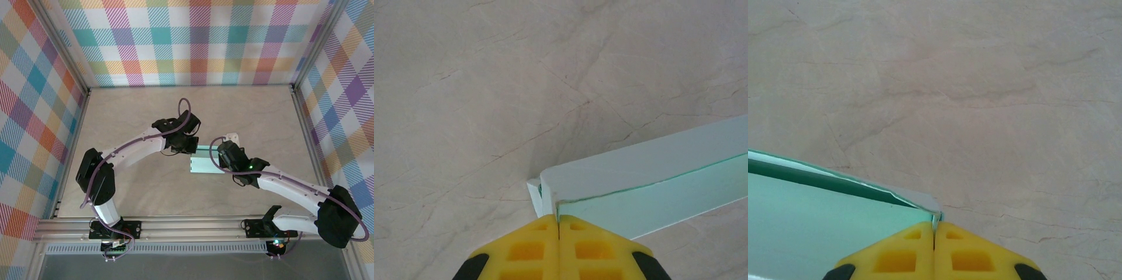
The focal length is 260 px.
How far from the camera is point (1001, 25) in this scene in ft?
0.973

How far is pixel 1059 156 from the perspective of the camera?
0.238 metres

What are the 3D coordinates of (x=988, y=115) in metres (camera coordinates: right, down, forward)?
(0.051, -0.024, 0.250)

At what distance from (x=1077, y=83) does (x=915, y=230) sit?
261mm

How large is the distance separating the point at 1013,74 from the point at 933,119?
0.333ft

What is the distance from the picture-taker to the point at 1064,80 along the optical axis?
0.272 m

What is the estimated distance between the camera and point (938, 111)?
24.7 centimetres

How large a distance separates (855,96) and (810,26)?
0.107 m

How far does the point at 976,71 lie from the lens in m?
0.269

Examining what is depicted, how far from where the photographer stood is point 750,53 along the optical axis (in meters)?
0.260

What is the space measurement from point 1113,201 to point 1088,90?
116 millimetres

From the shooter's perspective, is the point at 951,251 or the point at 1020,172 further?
the point at 1020,172

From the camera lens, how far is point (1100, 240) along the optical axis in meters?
0.211

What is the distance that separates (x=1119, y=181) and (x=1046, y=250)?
0.097m

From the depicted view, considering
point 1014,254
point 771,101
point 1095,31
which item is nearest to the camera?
point 1014,254

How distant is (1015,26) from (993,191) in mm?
197

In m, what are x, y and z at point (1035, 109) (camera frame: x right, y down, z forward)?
(0.100, -0.030, 0.256)

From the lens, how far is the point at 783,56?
261 mm

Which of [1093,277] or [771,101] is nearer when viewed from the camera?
[1093,277]

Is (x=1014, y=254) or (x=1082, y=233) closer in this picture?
(x=1014, y=254)

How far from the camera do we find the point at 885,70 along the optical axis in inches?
10.31

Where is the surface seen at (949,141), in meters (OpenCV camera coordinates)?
(0.013, 0.001, 0.236)

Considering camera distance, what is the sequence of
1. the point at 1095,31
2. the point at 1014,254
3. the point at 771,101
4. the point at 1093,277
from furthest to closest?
the point at 1095,31 > the point at 771,101 > the point at 1093,277 > the point at 1014,254
